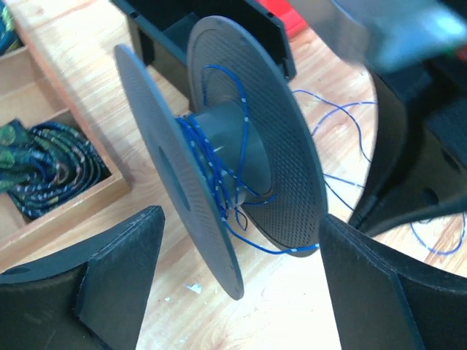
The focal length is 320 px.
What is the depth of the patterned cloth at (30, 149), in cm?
26.7
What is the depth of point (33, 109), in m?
0.34
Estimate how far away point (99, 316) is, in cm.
8.6
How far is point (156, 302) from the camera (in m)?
0.30
